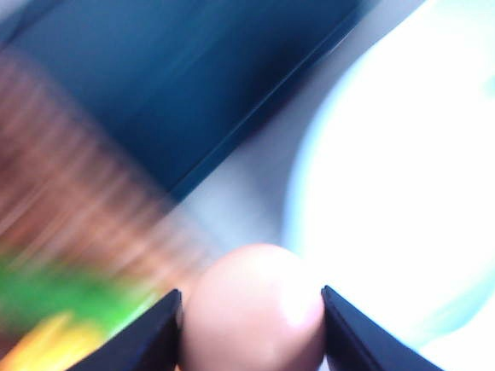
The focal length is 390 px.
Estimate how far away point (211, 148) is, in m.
0.285
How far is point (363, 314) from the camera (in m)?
0.105
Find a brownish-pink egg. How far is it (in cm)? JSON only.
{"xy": [252, 336], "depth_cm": 9.4}
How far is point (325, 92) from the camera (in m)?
0.316
